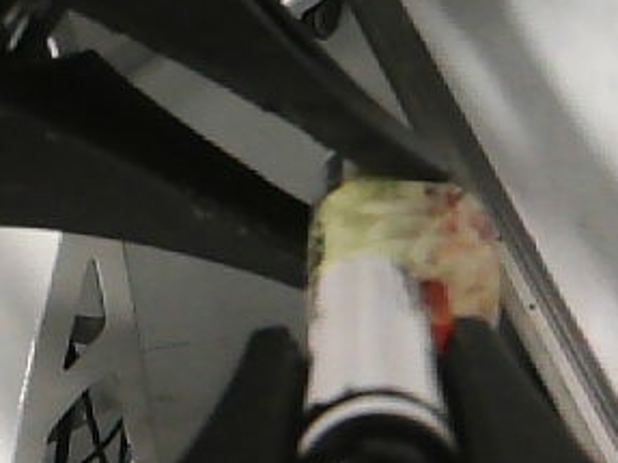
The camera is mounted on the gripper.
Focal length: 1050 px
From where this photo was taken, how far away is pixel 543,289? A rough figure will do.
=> Along the camera's viewing axis, pixel 543,289 is 10 in out.
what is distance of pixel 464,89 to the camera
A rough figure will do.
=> Pixel 464,89 appears at a camera distance of 11 in.
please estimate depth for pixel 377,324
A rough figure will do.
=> The range from the camera to pixel 377,324 is 4 in.
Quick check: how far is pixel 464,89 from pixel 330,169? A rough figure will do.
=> Pixel 464,89 and pixel 330,169 are 5 in apart.
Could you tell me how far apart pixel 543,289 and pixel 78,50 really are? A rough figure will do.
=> The distance of pixel 543,289 from pixel 78,50 is about 5 in.
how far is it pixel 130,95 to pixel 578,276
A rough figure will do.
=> As the crow flies, pixel 130,95 to pixel 578,276 is 4 in.
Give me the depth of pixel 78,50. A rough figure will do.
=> The distance between the lens and pixel 78,50 is 9 in.
